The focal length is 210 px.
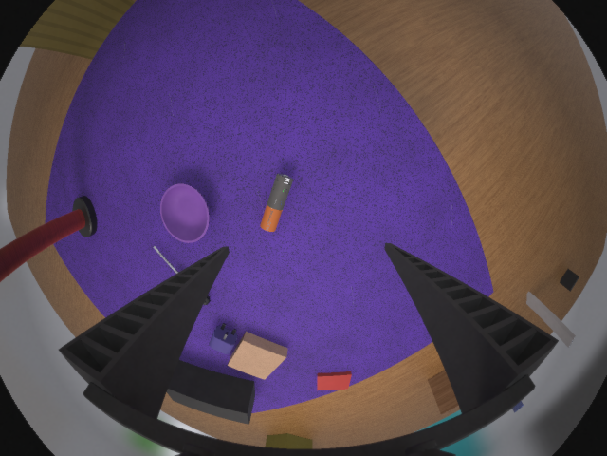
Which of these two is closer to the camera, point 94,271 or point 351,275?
point 351,275

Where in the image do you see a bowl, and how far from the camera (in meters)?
(184, 213), 0.270 meters

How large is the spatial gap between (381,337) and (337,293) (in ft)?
0.49

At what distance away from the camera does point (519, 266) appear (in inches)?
38.25

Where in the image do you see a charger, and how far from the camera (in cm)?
(223, 340), 31.9 cm

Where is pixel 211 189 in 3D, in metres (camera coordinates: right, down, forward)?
(-0.123, -0.052, 0.261)

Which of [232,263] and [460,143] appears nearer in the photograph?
[232,263]

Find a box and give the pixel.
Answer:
(257, 355)

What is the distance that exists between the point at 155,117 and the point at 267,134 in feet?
0.60

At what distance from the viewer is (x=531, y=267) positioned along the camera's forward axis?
0.97 m

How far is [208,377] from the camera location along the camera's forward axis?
0.39 metres

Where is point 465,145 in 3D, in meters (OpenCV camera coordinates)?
(0.789, -0.401, 0.756)

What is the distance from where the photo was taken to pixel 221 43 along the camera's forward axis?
0.626 ft

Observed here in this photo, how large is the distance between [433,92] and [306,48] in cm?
86.2

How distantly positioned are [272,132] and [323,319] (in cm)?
29.4

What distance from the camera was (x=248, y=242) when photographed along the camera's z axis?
0.28 meters

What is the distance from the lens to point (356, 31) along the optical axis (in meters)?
0.61

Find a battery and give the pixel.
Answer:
(276, 202)

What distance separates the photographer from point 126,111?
218 mm

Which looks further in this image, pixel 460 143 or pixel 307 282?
pixel 460 143

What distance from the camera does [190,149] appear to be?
24.3cm

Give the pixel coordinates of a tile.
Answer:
[334, 381]
